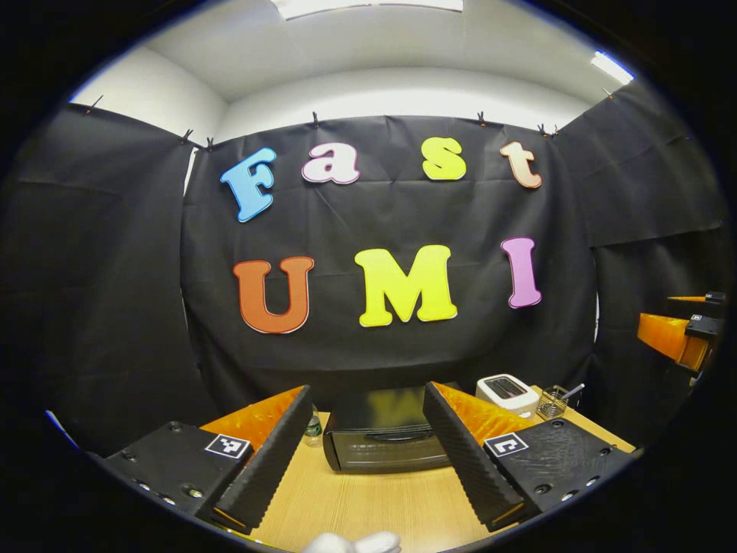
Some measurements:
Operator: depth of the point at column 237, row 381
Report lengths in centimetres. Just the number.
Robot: 78.2
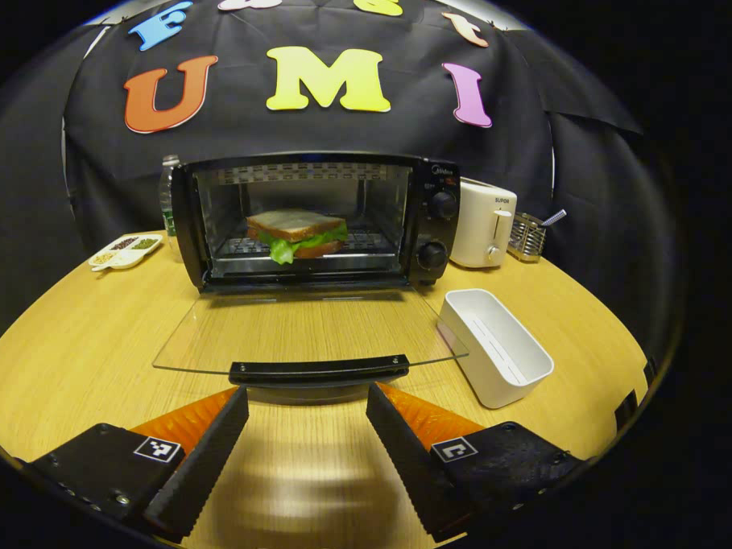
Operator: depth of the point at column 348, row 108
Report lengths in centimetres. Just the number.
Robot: 54.4
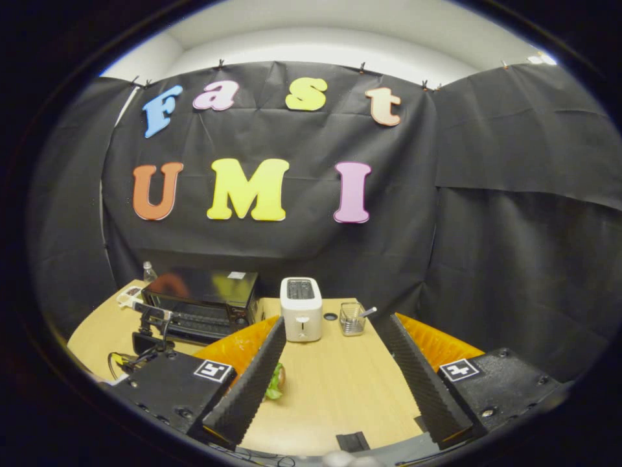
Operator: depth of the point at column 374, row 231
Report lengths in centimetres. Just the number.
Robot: 88.9
